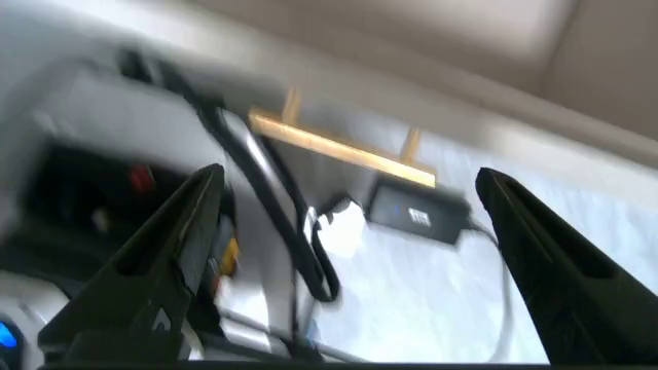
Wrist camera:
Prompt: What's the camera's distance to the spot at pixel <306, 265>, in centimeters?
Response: approximately 53.9 centimeters

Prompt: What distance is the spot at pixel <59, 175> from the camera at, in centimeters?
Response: approximately 51.4 centimeters

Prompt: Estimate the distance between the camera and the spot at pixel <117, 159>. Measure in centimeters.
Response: approximately 52.1 centimeters

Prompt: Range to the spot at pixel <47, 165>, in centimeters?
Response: approximately 51.1 centimeters

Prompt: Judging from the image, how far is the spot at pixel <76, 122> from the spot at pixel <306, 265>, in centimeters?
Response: approximately 41.7 centimeters

